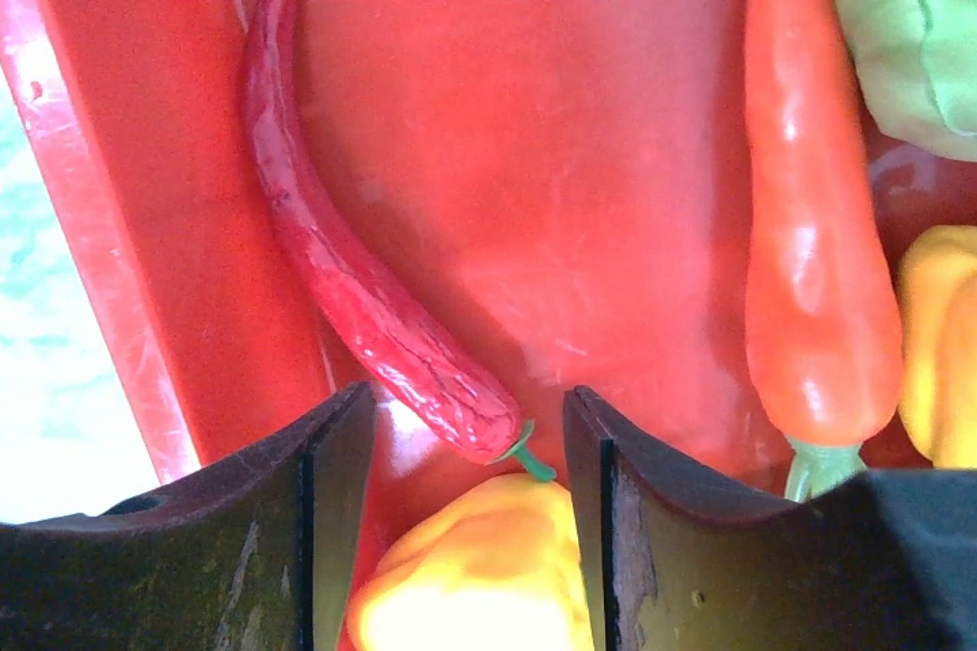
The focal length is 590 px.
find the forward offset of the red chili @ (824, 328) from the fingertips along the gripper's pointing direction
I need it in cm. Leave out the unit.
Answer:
2.2
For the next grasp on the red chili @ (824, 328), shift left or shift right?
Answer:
right
